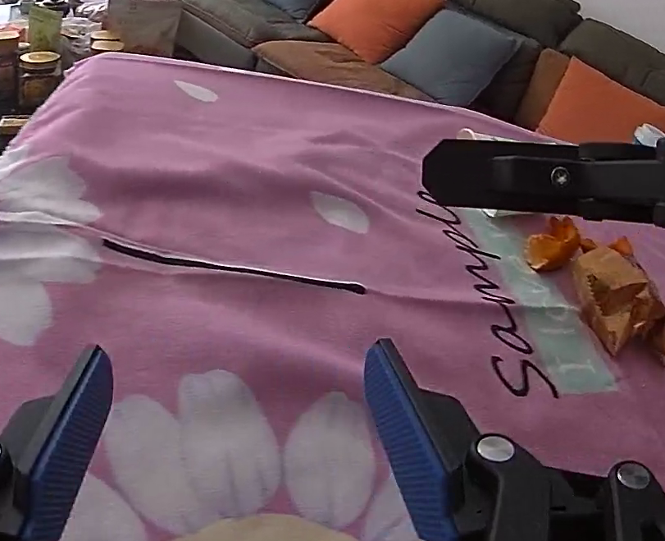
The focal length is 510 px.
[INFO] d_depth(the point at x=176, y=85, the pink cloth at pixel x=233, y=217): 94 millimeters
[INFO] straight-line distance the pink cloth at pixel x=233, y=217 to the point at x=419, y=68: 1574 millimeters
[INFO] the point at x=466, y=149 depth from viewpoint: 145 millimeters
